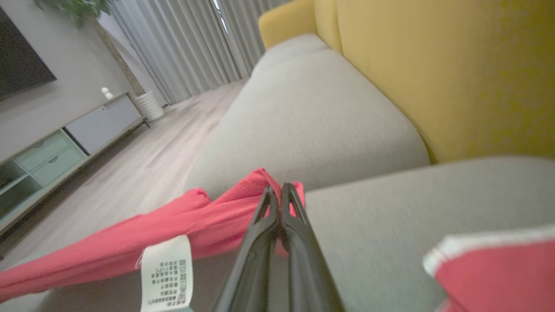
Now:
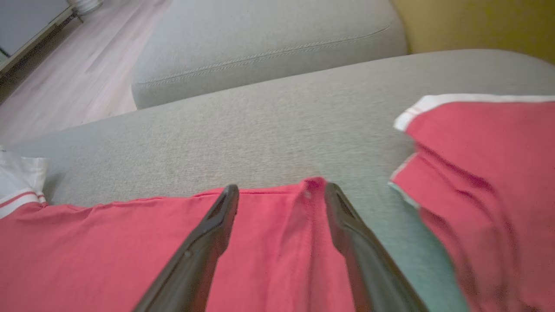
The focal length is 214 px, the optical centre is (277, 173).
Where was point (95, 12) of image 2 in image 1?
[160, 120]
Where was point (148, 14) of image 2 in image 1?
[201, 121]
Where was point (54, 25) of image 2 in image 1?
[128, 130]
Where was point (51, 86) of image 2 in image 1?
[116, 178]
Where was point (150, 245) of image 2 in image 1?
out of view
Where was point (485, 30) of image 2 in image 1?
[501, 137]
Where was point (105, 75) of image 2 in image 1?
[161, 170]
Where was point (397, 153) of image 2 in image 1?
[432, 290]
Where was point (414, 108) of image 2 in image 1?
[440, 251]
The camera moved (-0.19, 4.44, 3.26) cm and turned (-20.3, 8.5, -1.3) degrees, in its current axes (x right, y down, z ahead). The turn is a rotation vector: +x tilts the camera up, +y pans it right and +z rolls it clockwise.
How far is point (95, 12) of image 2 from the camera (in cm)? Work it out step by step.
In image 1: (160, 120)
Lens distortion: too large to triangulate
Estimated depth: about 213.7 cm
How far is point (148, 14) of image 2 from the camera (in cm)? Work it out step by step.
In image 1: (201, 121)
Lens distortion: too large to triangulate
Estimated depth: about 169.1 cm
